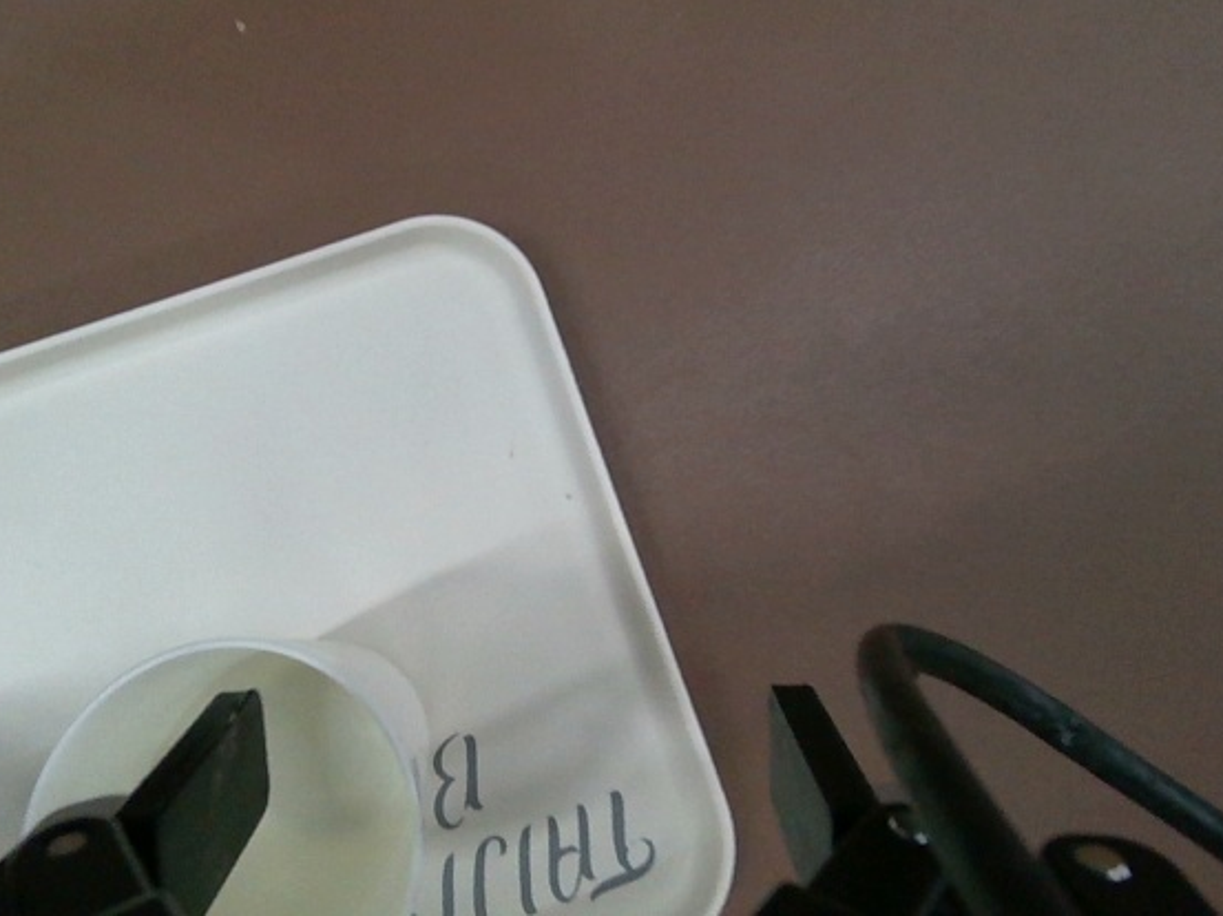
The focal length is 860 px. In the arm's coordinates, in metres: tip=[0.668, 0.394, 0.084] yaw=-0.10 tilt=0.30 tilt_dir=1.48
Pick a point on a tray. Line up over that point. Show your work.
Tray: at (332, 441)
Where the gripper would land: (533, 646)
Offset right in the image ≈ -0.059 m
Offset up in the image ≈ 0.061 m
Image right, in the arm's axes = (cos(yaw), sin(yaw)) = (cos(-0.10), sin(-0.10)) = (0.995, -0.100)
Image up, in the arm's axes = (-sin(yaw), cos(yaw)) = (0.100, 0.995)
Move = offset right × image right + offset up × image up = -0.059 × (0.995, -0.100) + 0.061 × (0.100, 0.995) = (-0.053, 0.067) m
Goal = tip + move = (0.668, 0.394) + (-0.053, 0.067) = (0.615, 0.461) m
Distance to move = √((-0.053)² + 0.067²) = 0.085 m
Lined up already (within 0.02 m)? 0.085 ≥ 0.02, so no
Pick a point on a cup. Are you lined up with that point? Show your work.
Cup: at (337, 844)
Where the gripper would land: (533, 646)
Offset right in the image ≈ -0.054 m
Offset up in the image ≈ -0.051 m
Image right, in the arm's axes = (cos(yaw), sin(yaw)) = (cos(-0.10), sin(-0.10)) = (0.995, -0.100)
Image up, in the arm's axes = (-sin(yaw), cos(yaw)) = (0.100, 0.995)
Move = offset right × image right + offset up × image up = -0.054 × (0.995, -0.100) + (-0.051) × (0.100, 0.995) = (-0.059, -0.045) m
Goal = tip + move = (0.668, 0.394) + (-0.059, -0.045) = (0.609, 0.349) m
Distance to move = √((-0.059)² + (-0.045)²) = 0.074 m
Lined up (within 0.02 m)? 0.074 ≥ 0.02, so no
